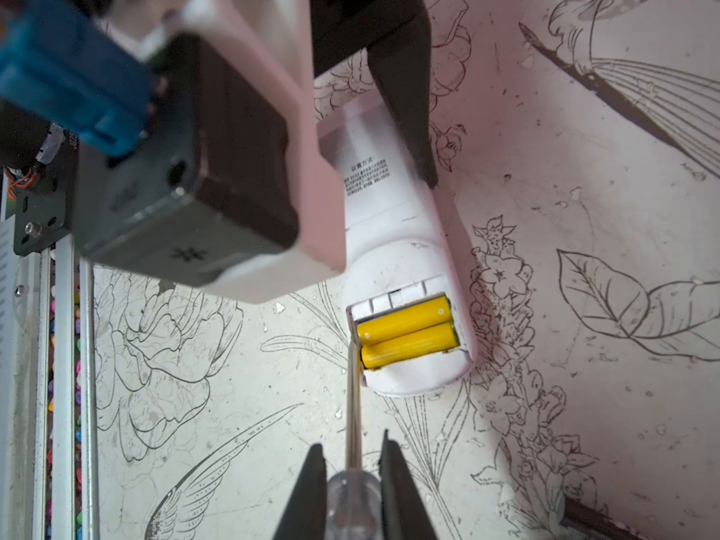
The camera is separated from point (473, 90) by 19 centimeters.
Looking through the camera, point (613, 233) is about 15 centimeters away.
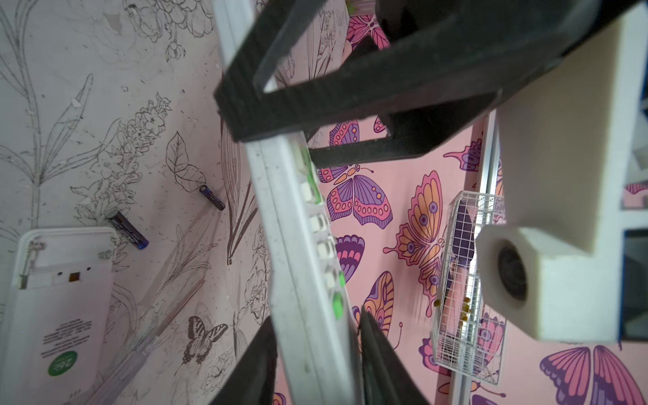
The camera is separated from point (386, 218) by 59 centimeters.
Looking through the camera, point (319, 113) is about 6 centimeters away.
